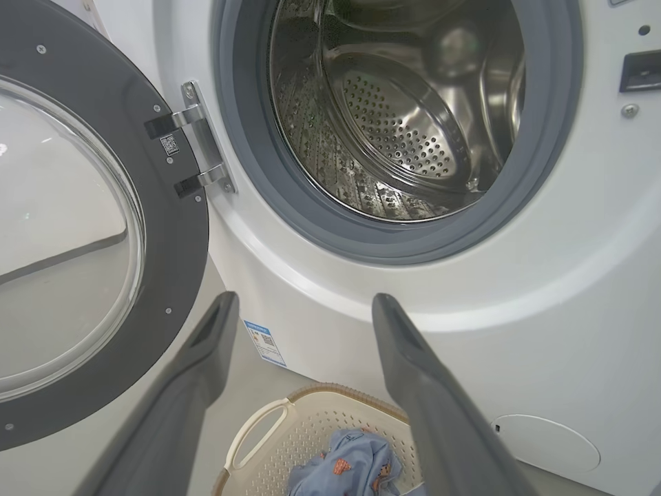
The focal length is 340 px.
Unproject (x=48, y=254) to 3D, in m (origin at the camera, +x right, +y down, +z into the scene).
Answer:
(-0.302, 0.007, 0.330)

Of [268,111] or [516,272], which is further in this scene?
[268,111]

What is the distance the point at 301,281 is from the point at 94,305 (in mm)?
251

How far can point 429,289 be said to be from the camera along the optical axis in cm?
37.4

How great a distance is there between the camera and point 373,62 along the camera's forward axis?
55.6 centimetres

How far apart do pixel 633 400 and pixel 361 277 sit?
260 mm

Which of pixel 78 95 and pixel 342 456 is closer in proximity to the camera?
pixel 78 95

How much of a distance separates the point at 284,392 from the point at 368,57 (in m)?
0.575

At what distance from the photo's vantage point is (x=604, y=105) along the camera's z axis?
0.712 feet

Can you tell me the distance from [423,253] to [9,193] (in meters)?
0.415

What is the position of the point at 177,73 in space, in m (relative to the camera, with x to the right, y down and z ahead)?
(-0.174, -0.198, 0.366)

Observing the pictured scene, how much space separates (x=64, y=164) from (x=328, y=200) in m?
0.292

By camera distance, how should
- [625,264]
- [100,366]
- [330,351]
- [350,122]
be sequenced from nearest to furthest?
[625,264]
[100,366]
[330,351]
[350,122]

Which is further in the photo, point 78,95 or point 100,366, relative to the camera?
point 100,366

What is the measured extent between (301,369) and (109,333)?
1.025 feet

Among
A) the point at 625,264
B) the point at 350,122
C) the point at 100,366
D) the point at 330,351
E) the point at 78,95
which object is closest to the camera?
the point at 625,264

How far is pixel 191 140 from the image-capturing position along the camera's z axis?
0.380 metres

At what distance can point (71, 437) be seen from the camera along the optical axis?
1.833 feet

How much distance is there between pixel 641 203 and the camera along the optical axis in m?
0.234

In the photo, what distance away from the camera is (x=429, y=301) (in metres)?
0.381

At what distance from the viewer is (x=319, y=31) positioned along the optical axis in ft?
1.771

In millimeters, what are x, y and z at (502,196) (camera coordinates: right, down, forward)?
(131, -39, 277)

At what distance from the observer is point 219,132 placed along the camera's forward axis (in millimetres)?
386
